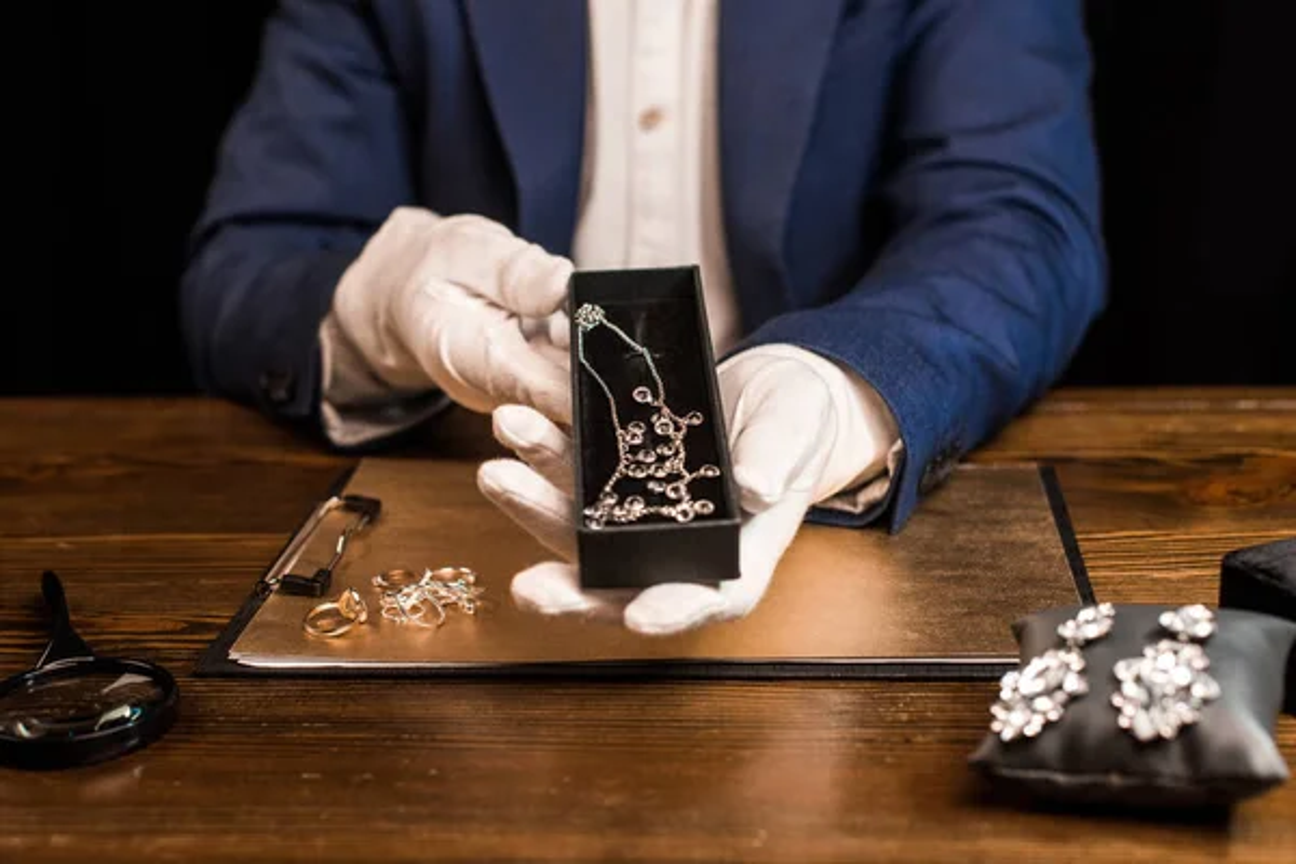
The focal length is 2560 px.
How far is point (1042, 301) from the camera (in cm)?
117.9
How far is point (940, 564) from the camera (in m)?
0.979
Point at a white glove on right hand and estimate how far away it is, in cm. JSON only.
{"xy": [459, 312], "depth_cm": 106.1}
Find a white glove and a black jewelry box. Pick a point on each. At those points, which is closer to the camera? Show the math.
White glove: pixel (772, 476), depth ≈ 87.9 cm
Black jewelry box: pixel (683, 392), depth ≈ 96.9 cm
Compare the depths: 87.9 < 96.9
Closer to the camera: white glove
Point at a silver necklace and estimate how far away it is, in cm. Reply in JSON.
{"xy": [644, 446], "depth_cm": 92.4}
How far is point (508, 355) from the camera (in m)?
1.029
